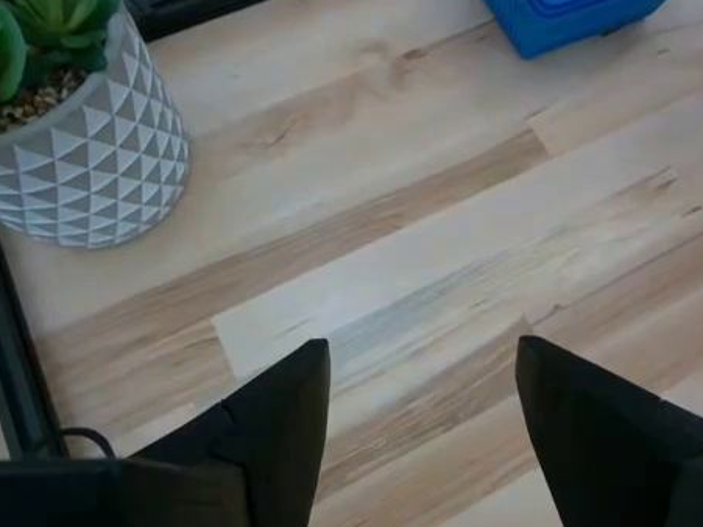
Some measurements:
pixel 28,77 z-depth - 0.236m
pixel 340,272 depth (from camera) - 0.340m
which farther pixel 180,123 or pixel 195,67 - Pixel 195,67
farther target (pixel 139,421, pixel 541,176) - Pixel 541,176
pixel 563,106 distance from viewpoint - 0.382m
